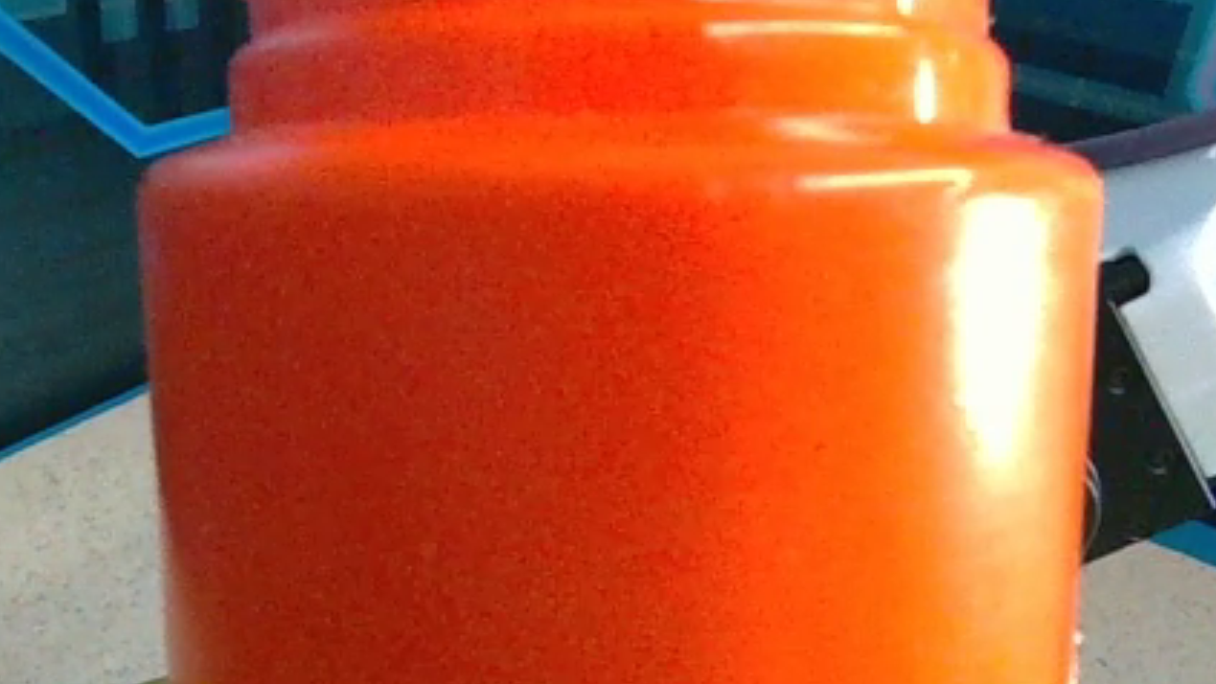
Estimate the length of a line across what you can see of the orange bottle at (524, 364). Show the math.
Real size ≈ 4.7 cm
Endpoints: (150, 364), (1093, 364)
Size in pixels = 1093 − 150 = 943 px
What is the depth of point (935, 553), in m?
0.05
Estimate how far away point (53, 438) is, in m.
0.64
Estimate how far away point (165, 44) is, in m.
0.66
